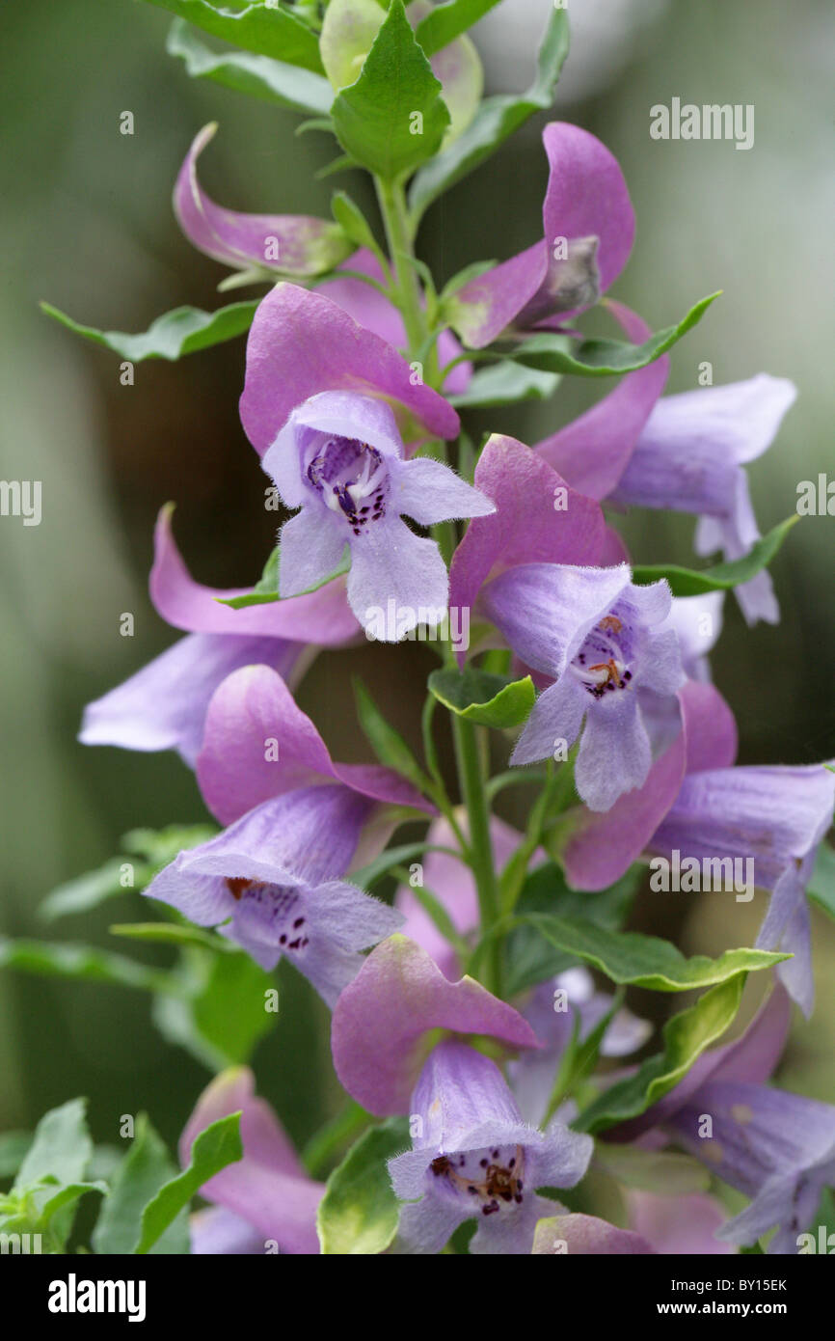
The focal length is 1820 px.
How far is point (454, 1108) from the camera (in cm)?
14.1
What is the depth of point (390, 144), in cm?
14.9
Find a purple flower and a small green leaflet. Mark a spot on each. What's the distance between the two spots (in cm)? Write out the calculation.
Purple flower: at (208, 653), depth ≈ 16.2 cm
Small green leaflet: at (645, 956), depth ≈ 15.4 cm
Offset in the image plane ≈ 4.6 cm
Depth offset = 16.2 - 15.4 = 0.8 cm
Distance = √(offset in the image plane² + depth offset²) = √(4.6² + 0.8²) = 4.7 cm
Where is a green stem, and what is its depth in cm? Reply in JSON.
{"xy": [478, 845], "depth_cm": 16.2}
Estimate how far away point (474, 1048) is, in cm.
15.0
